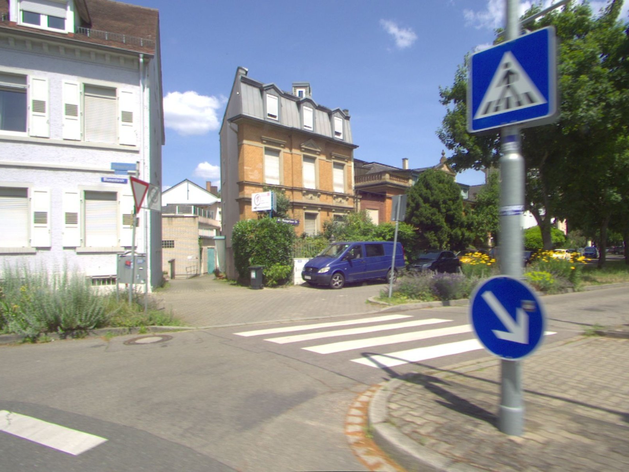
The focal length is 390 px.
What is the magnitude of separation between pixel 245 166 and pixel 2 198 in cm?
962

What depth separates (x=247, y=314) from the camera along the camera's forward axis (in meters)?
9.67

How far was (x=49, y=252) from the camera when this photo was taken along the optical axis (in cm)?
1356

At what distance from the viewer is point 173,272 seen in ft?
119

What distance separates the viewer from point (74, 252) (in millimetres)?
13820

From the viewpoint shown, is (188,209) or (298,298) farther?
(188,209)

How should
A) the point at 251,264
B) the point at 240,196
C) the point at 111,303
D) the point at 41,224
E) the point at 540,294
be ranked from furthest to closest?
the point at 240,196
the point at 251,264
the point at 41,224
the point at 111,303
the point at 540,294

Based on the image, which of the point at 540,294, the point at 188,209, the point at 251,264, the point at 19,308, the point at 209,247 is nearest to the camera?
the point at 540,294

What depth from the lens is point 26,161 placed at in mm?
13382

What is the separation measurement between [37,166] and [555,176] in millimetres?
19601

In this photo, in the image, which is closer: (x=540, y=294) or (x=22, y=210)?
(x=540, y=294)

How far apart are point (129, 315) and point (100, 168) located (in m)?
8.20

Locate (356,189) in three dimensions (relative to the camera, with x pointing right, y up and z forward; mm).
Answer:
(3238, 3376, 29177)

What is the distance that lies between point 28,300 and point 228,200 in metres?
19.3

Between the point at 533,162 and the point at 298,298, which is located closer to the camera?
the point at 298,298

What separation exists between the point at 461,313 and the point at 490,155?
33.8ft

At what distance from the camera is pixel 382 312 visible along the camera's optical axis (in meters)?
9.67

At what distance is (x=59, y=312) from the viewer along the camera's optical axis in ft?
23.8

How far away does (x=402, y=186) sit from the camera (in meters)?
28.6

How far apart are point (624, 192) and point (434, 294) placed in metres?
17.4

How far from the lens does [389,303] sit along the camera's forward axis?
10144mm

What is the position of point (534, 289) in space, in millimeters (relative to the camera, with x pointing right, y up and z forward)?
(1595, -370, 2696)

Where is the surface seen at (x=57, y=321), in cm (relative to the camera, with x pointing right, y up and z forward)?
(-473, -152, 741)
